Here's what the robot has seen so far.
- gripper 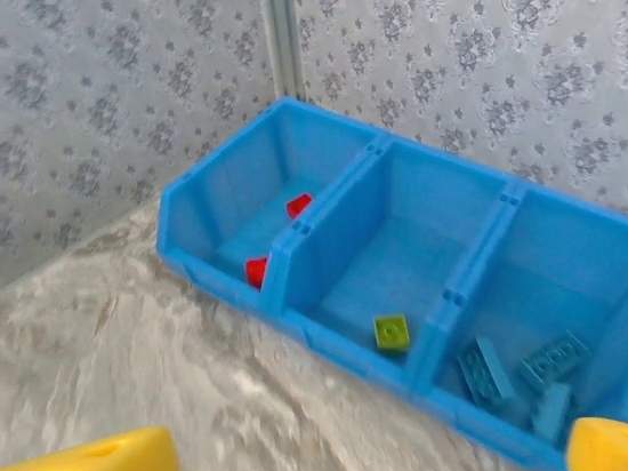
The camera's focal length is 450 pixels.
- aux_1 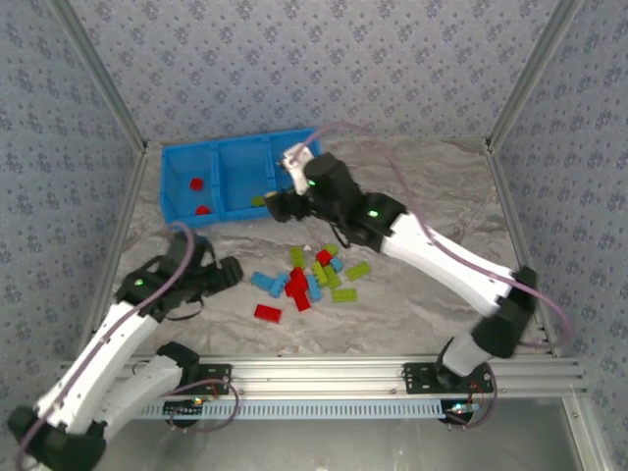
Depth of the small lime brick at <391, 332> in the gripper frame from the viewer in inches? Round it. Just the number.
18
